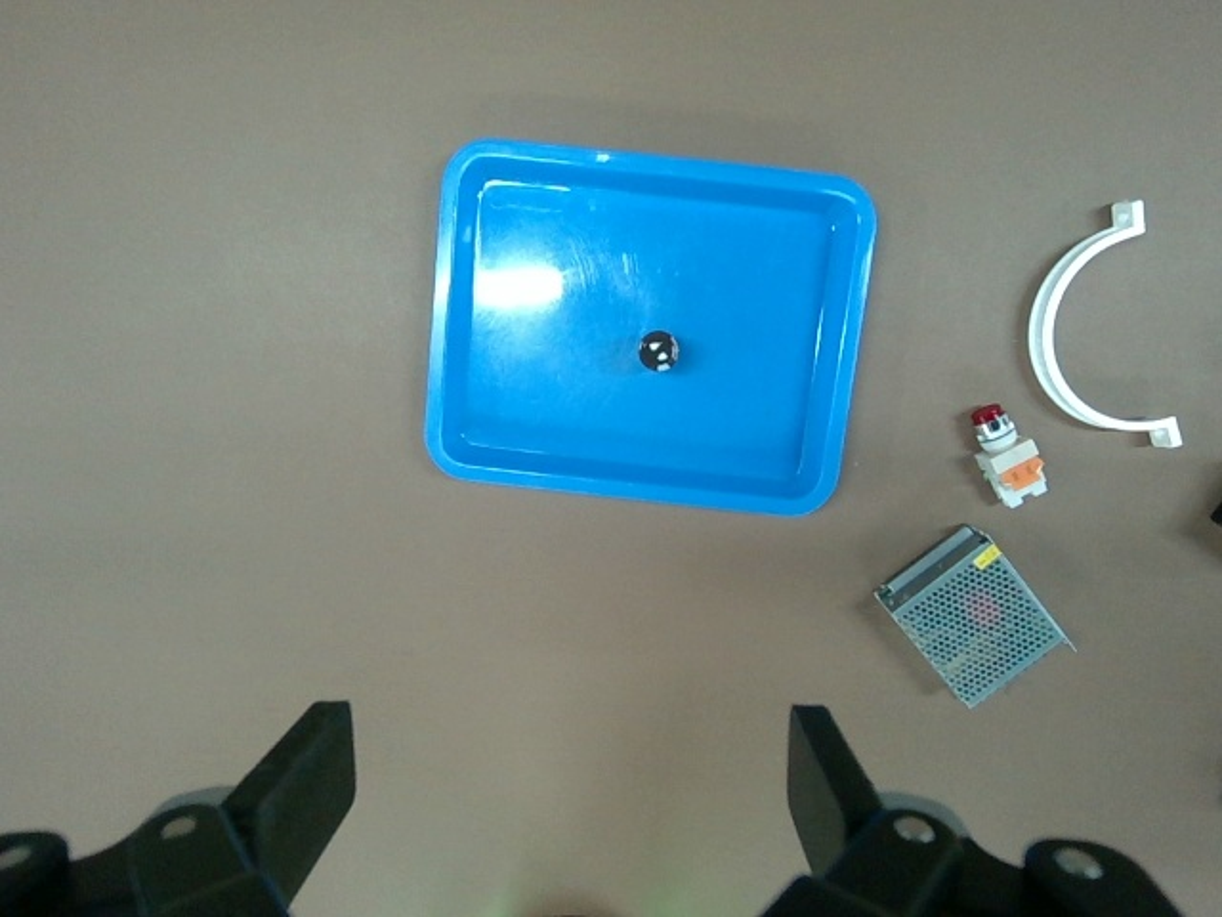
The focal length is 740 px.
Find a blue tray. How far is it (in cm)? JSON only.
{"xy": [575, 253], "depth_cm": 59.3}
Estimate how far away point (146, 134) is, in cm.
58.5
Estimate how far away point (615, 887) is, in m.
0.682
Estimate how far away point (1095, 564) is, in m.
0.625
